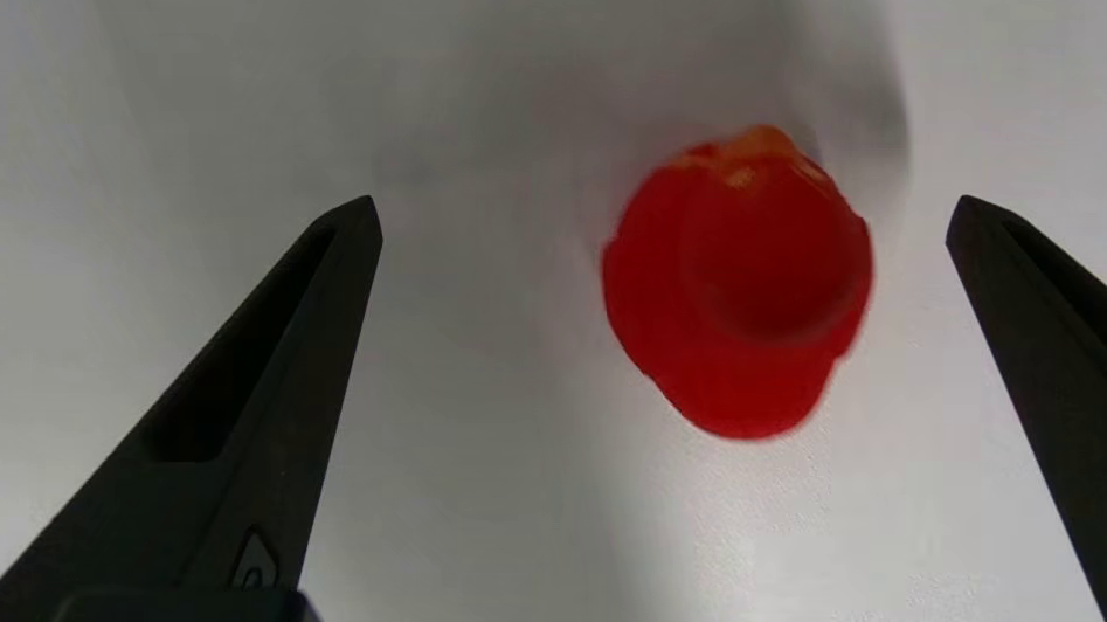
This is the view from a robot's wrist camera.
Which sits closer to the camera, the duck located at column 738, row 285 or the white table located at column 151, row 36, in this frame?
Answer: The duck
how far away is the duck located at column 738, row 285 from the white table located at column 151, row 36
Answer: 10.4 centimeters
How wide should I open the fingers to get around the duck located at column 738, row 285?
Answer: 4.2 centimeters
